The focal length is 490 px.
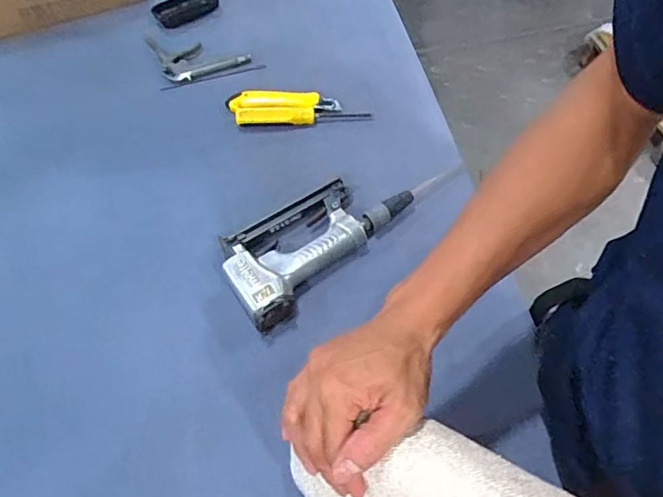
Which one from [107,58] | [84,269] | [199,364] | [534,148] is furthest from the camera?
[107,58]

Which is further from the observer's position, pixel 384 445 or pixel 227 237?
pixel 227 237

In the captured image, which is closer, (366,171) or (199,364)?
(199,364)

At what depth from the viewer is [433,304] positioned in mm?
357

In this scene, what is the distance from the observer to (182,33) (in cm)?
81.4

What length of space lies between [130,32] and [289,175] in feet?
1.303

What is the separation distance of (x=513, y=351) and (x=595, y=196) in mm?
253

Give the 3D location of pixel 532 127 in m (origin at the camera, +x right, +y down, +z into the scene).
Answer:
(0.149, -0.089, 0.356)

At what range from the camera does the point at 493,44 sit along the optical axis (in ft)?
6.079

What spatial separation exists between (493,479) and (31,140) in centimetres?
74.7

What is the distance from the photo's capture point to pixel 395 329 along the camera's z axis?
357mm

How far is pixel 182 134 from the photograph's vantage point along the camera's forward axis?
28.82 inches

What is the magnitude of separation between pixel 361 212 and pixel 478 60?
4.819 feet

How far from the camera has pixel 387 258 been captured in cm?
61.0

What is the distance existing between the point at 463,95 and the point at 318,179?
131.0 cm

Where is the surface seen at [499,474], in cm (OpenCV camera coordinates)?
(10.6, 14.2, 30.8)

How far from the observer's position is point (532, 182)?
0.344 metres

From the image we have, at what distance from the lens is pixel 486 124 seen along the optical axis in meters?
1.664

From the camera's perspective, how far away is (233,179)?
679 millimetres

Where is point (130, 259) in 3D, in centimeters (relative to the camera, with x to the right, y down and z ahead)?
(-26.4, 1.4, 65.0)

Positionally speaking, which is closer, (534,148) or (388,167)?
(534,148)

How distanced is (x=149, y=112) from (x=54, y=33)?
26.7 cm

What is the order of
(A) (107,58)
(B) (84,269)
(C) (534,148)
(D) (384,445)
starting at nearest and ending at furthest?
1. (D) (384,445)
2. (C) (534,148)
3. (B) (84,269)
4. (A) (107,58)
